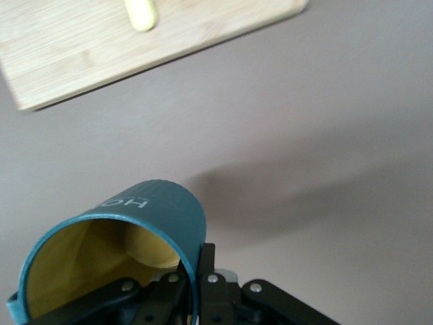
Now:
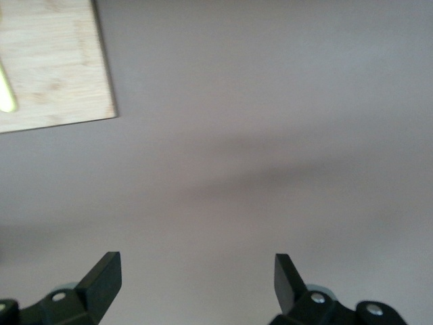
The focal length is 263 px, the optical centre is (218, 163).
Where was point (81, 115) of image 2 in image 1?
[252, 13]
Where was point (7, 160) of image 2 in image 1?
[146, 114]
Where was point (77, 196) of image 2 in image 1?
[251, 159]
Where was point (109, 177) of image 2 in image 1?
[300, 119]
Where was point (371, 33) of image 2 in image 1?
out of view
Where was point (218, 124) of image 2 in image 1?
out of view
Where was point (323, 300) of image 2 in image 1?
on the gripper
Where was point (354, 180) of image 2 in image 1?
out of view
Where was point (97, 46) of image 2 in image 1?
out of view
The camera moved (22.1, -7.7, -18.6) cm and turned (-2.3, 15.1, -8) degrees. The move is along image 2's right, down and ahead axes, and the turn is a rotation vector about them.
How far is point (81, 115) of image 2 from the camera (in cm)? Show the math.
Same point in image 1: (252, 13)
Lens distortion: small
Without the rotation = (252, 13) rotated by (2.3, -15.1, 8) degrees = (204, 2)
Parallax in x = 204 - 81 = 123 px
Pixels from centre = 204 - 218 = -14 px
Depth = (focal length * move right - pixels from centre * move ahead) / parallax = (263 * 22.1 - (-14) * (-18.6)) / 123 = (5812.3 - 260.4) / 123 = 5551.9 / 123 = 45.1 cm
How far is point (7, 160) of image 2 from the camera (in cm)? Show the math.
Same point in image 1: (146, 114)
Lens distortion: small
Without the rotation = (146, 114) rotated by (2.3, -15.1, 8) degrees = (72, 81)
Parallax in y = 81 - 160 = -79 px
Pixels from centre = 81 - 163 = -82 px
Depth = (focal length * move down - pixels from centre * move ahead) / parallax = (263 * (-7.7) - (-82) * (-18.6)) / (-79) = (-2025.1 - 1525.2) / (-79) = -3550.3 / (-79) = 44.9 cm
